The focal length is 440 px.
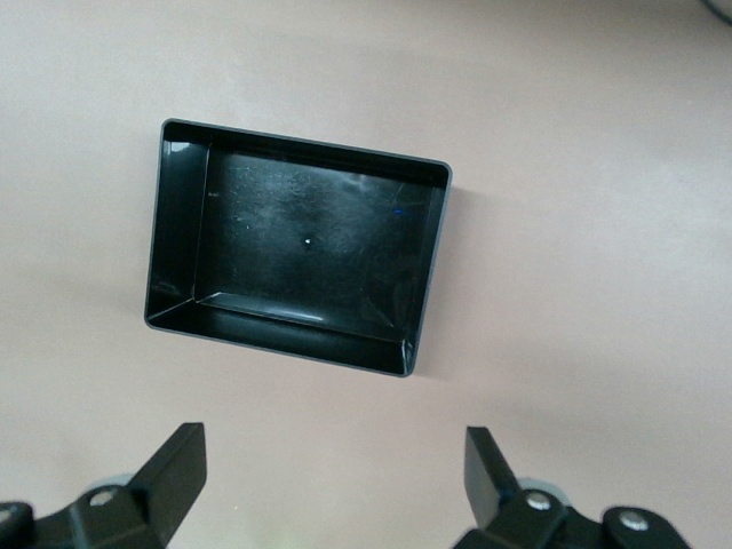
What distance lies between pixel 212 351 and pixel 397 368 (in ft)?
0.904

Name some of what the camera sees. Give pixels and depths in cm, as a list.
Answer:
- box (303, 252): 58.6 cm

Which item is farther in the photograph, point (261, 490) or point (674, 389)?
point (261, 490)

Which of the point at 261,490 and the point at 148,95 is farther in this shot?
the point at 261,490

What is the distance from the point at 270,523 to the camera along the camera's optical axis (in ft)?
2.135

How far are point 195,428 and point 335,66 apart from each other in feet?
1.686

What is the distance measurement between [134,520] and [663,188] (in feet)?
2.035

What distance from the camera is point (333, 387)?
0.611 meters

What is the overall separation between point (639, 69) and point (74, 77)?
0.714 metres

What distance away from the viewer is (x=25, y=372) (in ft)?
2.144

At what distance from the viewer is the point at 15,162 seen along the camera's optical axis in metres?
0.608

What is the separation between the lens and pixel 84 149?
0.596m

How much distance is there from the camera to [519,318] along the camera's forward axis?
0.573 meters

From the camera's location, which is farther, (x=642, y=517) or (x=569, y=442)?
(x=569, y=442)

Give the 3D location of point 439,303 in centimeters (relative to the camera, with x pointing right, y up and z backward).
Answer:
(9.3, -3.6, -58.1)

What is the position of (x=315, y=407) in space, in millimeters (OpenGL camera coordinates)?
(-75, -184, -618)

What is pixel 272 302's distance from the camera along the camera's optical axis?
59.9 cm

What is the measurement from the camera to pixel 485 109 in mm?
541
